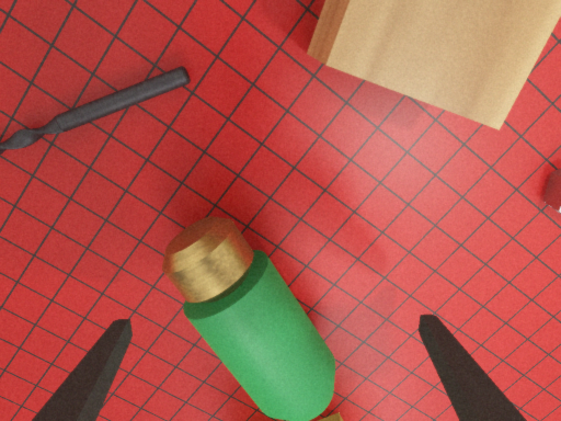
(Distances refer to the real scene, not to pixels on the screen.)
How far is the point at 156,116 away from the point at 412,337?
89 millimetres

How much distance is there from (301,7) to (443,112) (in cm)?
3.9

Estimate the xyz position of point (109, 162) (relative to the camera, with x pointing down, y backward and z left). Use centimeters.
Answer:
(-1.1, -10.1, 3.9)

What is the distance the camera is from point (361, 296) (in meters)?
0.118

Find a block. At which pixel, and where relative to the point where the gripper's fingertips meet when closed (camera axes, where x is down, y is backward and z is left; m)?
(439, 48), offset (-0.049, 0.033, -0.025)

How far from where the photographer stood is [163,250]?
0.110 meters

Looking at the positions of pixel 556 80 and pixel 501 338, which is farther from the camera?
pixel 501 338

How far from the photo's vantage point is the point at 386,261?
0.374ft

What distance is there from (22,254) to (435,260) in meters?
0.104

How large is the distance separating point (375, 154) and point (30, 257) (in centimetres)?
8.7

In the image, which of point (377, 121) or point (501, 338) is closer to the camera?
point (377, 121)

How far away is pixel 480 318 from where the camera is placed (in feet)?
0.401

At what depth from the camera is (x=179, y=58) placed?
3.67 inches

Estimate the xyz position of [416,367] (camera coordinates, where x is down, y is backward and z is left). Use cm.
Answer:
(4.5, -12.8, -3.9)

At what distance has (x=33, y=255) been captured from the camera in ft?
0.359

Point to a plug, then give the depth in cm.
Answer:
(251,319), 9.3 cm

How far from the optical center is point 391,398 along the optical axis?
13.2cm

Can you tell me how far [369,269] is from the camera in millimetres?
115
